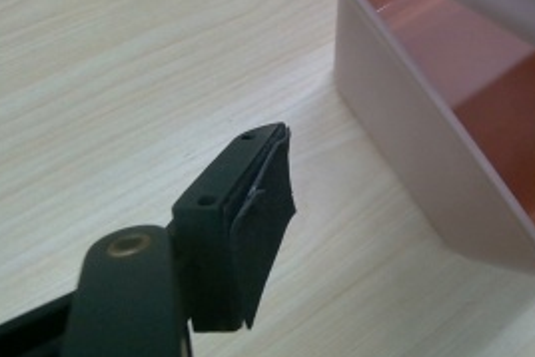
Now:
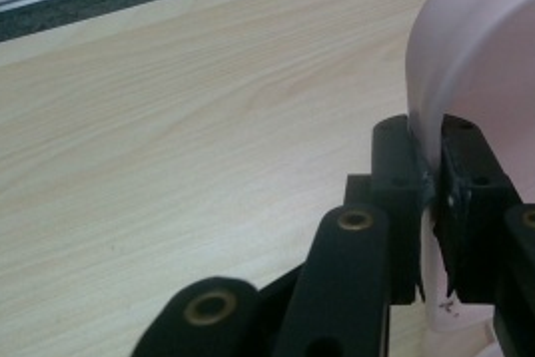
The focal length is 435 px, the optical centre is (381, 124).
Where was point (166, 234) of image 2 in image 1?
[21, 21]
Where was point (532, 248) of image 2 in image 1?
on the gripper
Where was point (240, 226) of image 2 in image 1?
[116, 3]
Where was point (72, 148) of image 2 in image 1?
out of view
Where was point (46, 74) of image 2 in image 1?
out of view
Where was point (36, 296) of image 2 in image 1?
out of view
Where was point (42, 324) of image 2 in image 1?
out of view
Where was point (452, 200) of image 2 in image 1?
on the gripper
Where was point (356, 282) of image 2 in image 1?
on the gripper
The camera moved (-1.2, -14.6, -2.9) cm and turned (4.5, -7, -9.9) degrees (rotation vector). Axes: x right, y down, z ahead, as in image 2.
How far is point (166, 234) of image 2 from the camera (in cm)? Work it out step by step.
Match in image 1: (21, 21)
Lens distortion: small
With the camera's turn undone = (21, 21) rotated by (-4.5, 7, 9.9) degrees = (125, 14)
Shift in y = 14 - 234 = -220 px
Pixels from centre = 14 - 124 = -110 px
Depth = (focal length * move down - pixels from centre * move ahead) / shift = (435 * (-14.6) - (-110) * (-2.9)) / (-220) = (-6351 - 319) / (-220) = -6670 / (-220) = 30.3 cm
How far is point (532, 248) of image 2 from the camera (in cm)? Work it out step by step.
Match in image 1: it moves with the camera, so can't triangulate
Depth: about 6.6 cm
